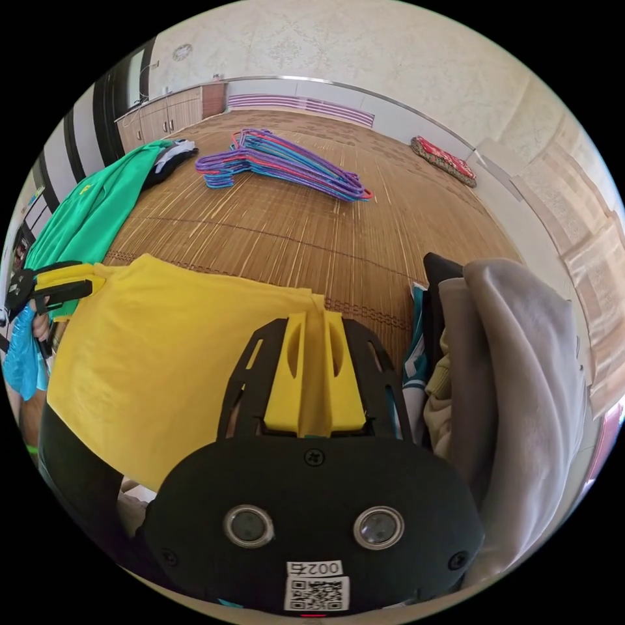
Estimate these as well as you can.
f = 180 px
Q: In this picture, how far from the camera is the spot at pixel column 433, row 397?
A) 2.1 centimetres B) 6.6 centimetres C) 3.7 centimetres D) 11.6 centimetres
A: D) 11.6 centimetres
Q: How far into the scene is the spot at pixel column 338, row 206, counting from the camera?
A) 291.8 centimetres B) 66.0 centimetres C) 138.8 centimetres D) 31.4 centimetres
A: D) 31.4 centimetres
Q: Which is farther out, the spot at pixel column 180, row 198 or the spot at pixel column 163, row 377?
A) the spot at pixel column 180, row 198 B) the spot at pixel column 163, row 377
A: A) the spot at pixel column 180, row 198
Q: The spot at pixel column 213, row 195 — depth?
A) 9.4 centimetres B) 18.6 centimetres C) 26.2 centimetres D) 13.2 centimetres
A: C) 26.2 centimetres
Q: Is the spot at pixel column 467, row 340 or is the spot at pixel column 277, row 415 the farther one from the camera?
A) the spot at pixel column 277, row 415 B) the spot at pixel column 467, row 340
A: B) the spot at pixel column 467, row 340
